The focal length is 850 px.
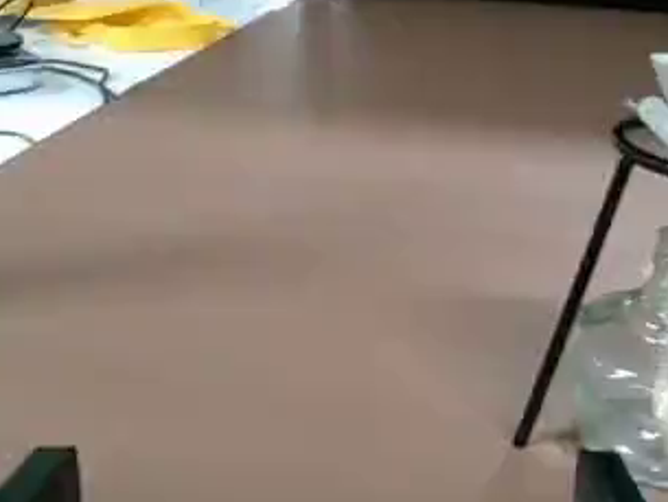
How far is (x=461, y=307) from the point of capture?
1.453 feet

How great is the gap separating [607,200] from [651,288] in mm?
37

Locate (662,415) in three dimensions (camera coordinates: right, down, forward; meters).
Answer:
(0.119, 0.060, 0.307)

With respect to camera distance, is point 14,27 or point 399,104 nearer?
point 399,104

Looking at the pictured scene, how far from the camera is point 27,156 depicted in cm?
64.2

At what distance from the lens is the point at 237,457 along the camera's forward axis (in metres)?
0.334

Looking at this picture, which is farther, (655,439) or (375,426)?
(375,426)

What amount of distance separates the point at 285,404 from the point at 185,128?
1.324 feet

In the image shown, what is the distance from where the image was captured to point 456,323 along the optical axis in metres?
0.429

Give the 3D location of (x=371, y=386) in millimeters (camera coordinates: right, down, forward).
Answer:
(17, 59, 378)

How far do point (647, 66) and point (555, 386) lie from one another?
71.7cm

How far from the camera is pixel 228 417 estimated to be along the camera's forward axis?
1.170 ft

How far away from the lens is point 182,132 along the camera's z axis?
27.72 inches

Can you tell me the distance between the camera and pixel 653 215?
0.561 meters

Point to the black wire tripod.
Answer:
(577, 305)

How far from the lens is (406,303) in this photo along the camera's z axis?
44.7 cm

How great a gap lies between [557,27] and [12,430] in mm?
1056

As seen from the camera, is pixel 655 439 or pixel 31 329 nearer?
pixel 655 439
